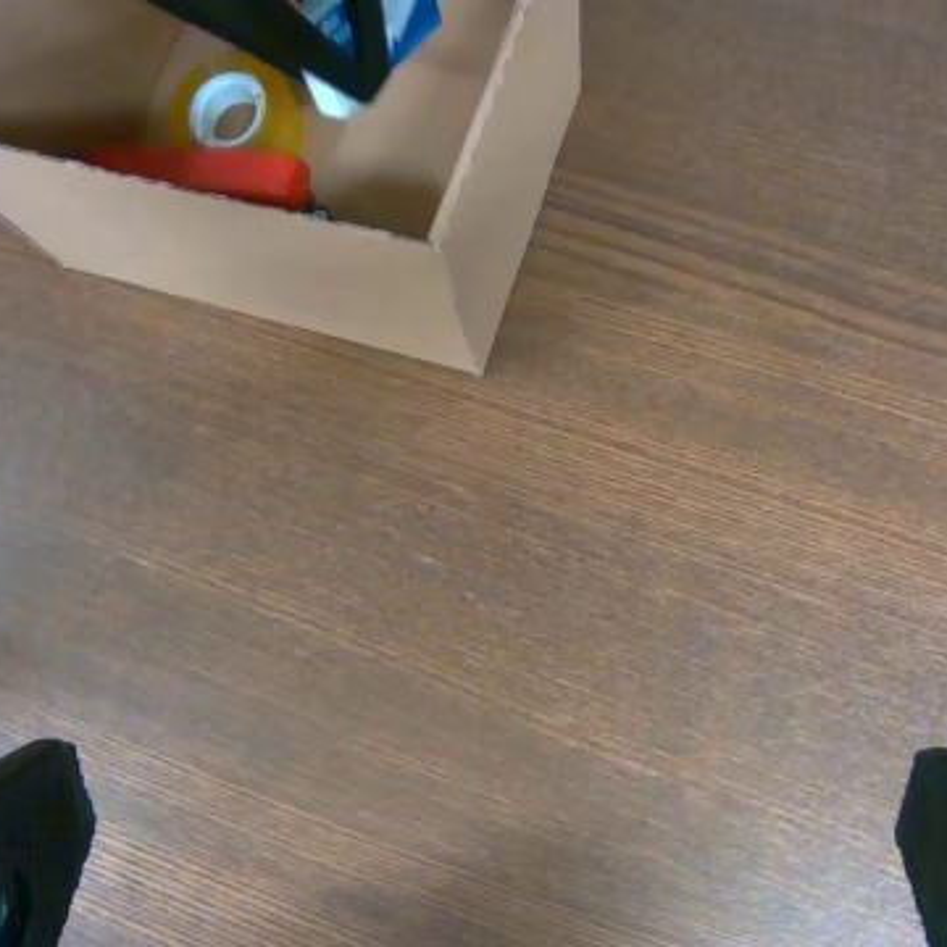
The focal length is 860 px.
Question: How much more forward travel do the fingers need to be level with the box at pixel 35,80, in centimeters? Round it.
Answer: 27 centimeters.

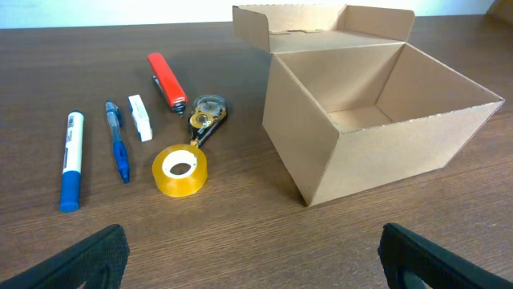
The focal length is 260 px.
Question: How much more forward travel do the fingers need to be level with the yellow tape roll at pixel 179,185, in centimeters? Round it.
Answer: 14 centimeters.

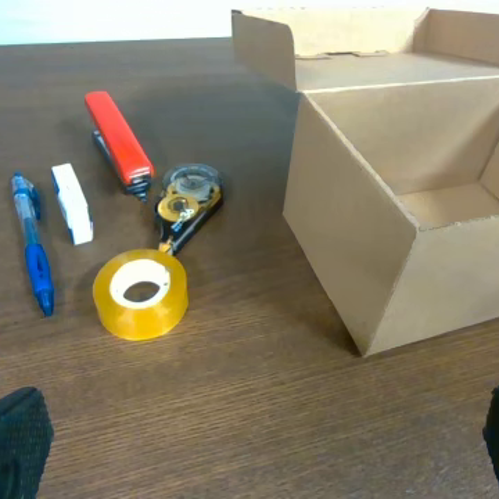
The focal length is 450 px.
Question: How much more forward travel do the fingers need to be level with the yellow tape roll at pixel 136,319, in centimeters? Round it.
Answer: 14 centimeters.

